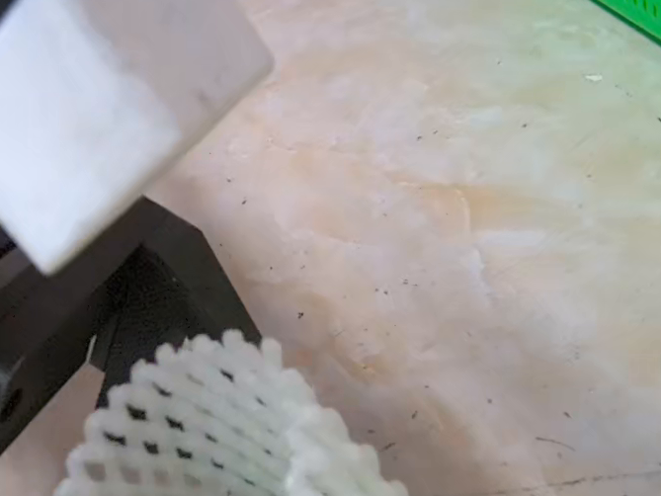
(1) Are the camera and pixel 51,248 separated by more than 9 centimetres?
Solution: no
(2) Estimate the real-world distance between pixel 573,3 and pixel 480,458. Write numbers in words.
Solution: twenty-eight centimetres
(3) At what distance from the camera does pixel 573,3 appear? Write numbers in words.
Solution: forty centimetres
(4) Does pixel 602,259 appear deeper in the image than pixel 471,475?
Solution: yes
